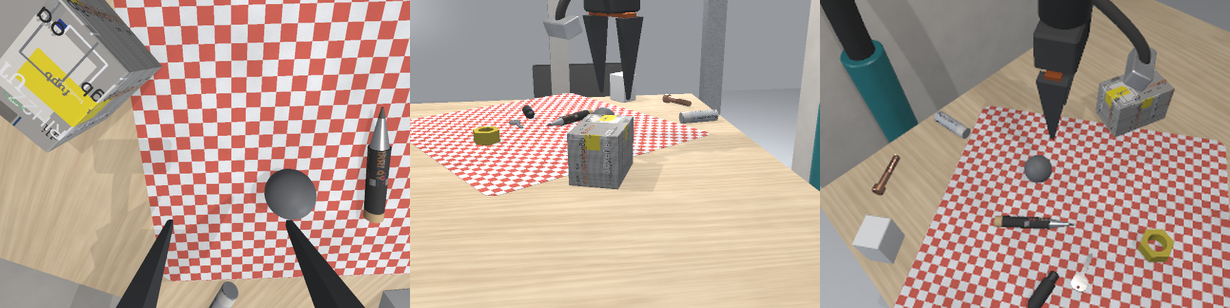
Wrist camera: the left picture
Verify: TCP axis passes within 2.1 centimeters of the ball.
No.
Is the marker left or right of the robot hand?
right
depth of the marker
In centimeters, please. Leave out the unit.
18.6
